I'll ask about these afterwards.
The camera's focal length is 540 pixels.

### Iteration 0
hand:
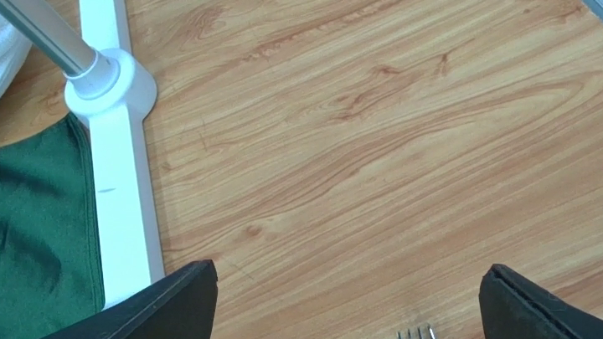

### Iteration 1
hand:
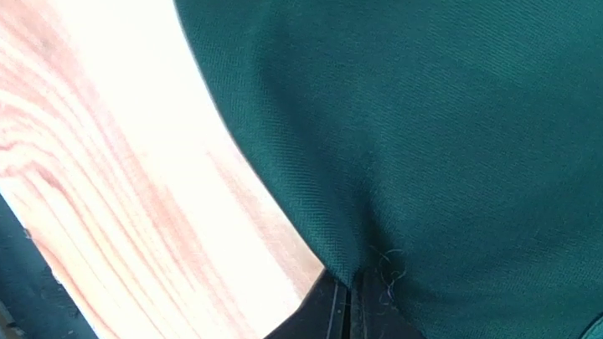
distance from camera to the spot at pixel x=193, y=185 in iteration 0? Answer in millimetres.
358 mm, roughly.
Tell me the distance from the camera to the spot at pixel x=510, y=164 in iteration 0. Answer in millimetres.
309 mm.
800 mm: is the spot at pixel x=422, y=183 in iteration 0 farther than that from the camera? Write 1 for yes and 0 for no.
0
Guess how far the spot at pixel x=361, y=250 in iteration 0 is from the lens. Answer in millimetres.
305 mm or so.
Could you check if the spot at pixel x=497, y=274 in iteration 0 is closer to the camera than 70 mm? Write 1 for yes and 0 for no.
0
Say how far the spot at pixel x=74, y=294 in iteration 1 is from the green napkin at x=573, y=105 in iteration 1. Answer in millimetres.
Approximately 159 mm.
